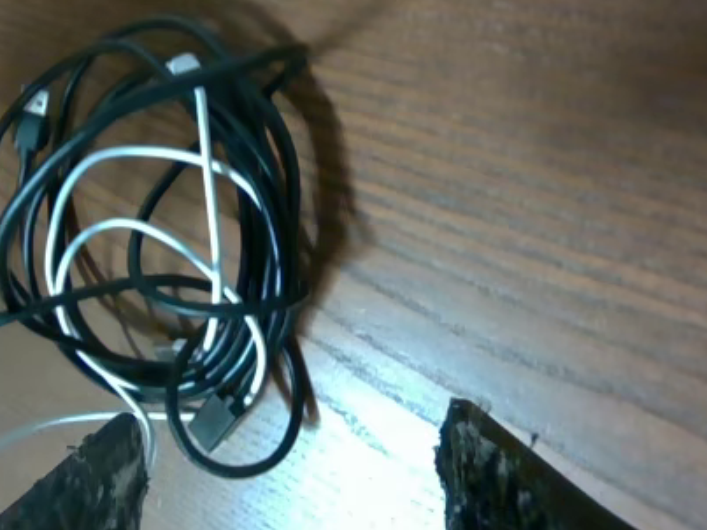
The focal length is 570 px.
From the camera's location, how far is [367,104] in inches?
7.74

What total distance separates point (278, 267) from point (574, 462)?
109 millimetres

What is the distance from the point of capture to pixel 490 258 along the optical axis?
187 mm

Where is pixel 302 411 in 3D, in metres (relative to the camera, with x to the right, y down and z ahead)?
(-0.020, 0.055, 0.215)

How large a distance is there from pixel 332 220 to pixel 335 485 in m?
0.099

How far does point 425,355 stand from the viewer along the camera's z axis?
198mm

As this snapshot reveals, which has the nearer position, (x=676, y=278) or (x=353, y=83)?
(x=676, y=278)

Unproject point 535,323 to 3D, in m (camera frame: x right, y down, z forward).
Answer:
(0.055, 0.018, 0.183)

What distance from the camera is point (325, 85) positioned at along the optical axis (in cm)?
20.2

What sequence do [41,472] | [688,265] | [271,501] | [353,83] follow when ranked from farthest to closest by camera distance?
[41,472], [271,501], [353,83], [688,265]

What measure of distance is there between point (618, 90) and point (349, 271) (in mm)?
98

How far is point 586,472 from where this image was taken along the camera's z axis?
7.16 inches

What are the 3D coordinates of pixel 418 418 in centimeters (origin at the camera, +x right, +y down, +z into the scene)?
(2.1, 5.3, 20.0)

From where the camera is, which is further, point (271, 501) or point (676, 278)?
point (271, 501)

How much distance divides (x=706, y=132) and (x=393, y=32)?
94mm

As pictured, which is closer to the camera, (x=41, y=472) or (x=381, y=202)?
(x=381, y=202)

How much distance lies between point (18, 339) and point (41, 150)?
3.99 inches

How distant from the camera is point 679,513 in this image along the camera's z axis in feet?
0.571

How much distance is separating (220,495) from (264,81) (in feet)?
0.557

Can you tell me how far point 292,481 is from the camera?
0.222m

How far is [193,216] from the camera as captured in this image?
0.749 ft

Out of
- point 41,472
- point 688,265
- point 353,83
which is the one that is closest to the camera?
point 688,265

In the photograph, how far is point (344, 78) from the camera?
19.9 centimetres
